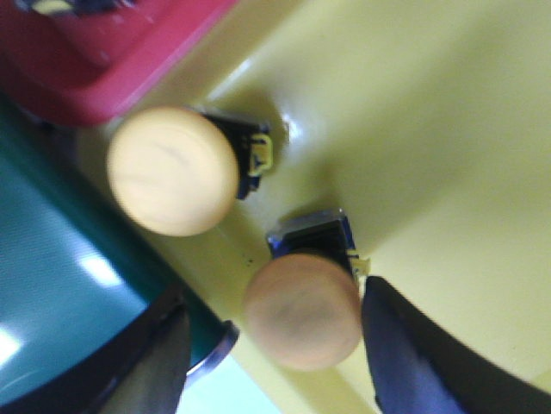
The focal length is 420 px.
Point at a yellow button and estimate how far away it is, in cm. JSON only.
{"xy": [173, 172], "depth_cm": 12.6}
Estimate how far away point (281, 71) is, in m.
0.188
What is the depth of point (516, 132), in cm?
18.4
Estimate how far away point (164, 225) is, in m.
0.131
